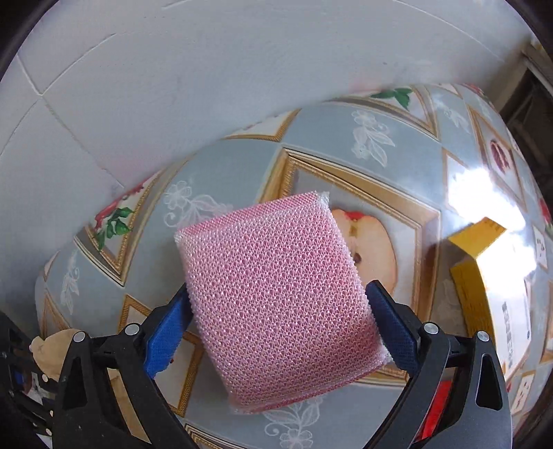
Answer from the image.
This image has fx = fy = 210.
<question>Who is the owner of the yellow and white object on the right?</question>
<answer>The photo cannot show that.</answer>
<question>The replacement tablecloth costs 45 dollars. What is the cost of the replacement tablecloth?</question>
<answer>45 dollars.</answer>
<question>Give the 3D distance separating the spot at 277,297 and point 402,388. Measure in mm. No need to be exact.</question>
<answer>100 millimeters</answer>
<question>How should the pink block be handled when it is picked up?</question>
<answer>It should be held gently and evenly by its opposite sides so that its glittery surface is not scuffed.</answer>
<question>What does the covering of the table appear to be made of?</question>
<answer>It appears to be a smooth, glossy plastic or vinyl material.</answer>
